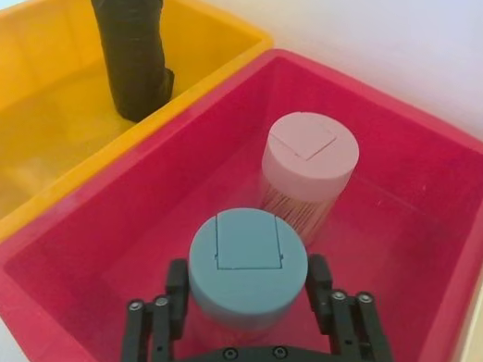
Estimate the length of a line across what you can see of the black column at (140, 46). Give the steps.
Physical span ≈ 4.3 cm
Endpoints: (102, 52), (162, 44)
Span in the image = sqrt((162 - 102)^2 + (52 - 44)^2) = 61 px
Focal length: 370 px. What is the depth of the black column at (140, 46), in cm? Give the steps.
Depth = focal length * physical span / span in the image = 370 * 4.3 / 61 = 26.1 cm
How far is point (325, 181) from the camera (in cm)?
17.9
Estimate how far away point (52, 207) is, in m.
0.171
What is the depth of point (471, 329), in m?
0.143
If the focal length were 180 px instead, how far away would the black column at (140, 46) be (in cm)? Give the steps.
Depth = focal length * physical span / span in the image = 180 * 4.3 / 61 = 12.7 cm
